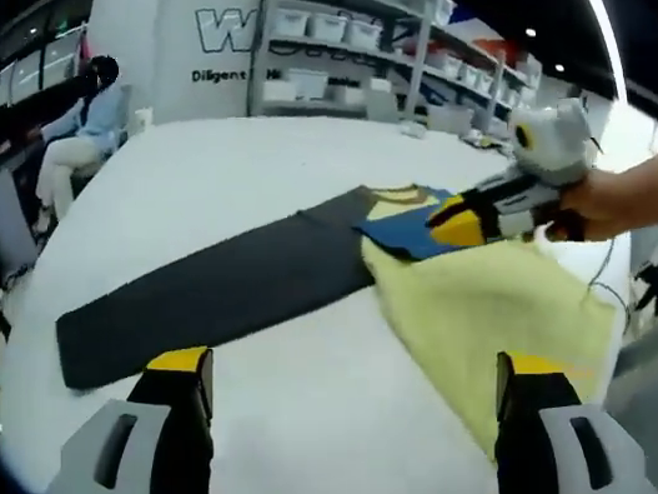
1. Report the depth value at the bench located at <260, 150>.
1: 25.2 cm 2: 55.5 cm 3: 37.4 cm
2
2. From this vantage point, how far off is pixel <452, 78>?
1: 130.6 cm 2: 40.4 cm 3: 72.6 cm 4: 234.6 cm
4
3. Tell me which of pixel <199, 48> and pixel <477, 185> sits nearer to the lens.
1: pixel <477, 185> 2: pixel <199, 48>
1
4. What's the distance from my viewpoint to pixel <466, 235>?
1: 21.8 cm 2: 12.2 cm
1
